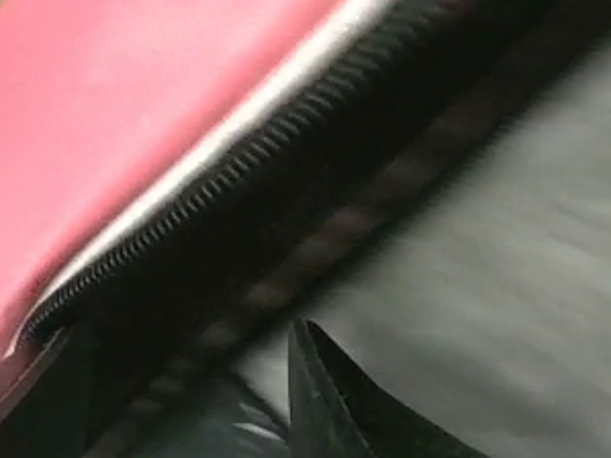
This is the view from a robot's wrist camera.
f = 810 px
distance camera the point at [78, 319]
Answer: 5.9 in
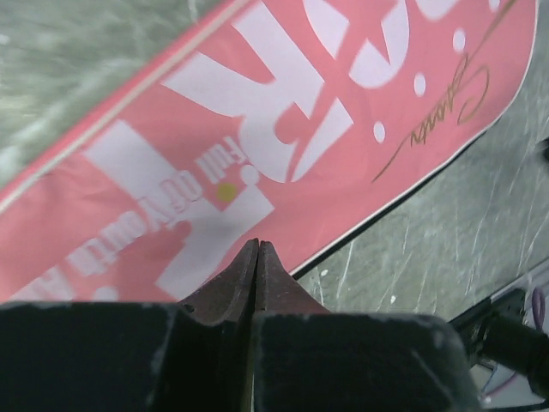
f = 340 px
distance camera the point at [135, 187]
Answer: 7.7 in
